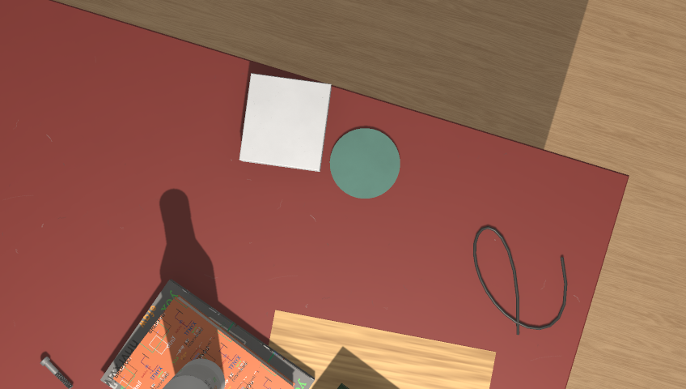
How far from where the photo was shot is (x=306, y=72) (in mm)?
2117

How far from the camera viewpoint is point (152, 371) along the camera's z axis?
1.16 m

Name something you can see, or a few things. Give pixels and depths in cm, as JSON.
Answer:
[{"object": "box", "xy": [285, 122], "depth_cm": 116.5}, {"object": "bolt", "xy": [56, 372], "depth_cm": 119.5}]

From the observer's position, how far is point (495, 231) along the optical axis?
1206 mm

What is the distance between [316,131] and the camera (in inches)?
45.87

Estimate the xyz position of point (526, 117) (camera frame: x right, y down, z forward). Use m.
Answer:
(0.418, -0.176, 2.119)

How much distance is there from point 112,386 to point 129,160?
0.951 ft

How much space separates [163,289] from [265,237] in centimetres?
14.6

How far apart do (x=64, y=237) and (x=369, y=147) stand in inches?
16.28

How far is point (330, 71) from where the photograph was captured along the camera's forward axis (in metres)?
2.12

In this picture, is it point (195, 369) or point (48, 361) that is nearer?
point (195, 369)

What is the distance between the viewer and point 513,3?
83.52 inches

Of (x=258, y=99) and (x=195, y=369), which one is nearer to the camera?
(x=195, y=369)

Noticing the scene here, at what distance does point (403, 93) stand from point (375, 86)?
2.56 inches

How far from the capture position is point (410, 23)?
212.0 cm

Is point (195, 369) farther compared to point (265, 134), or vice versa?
point (265, 134)

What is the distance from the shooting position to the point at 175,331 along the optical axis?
1163mm

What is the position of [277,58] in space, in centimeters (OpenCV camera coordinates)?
(-14.9, -30.9, 211.7)
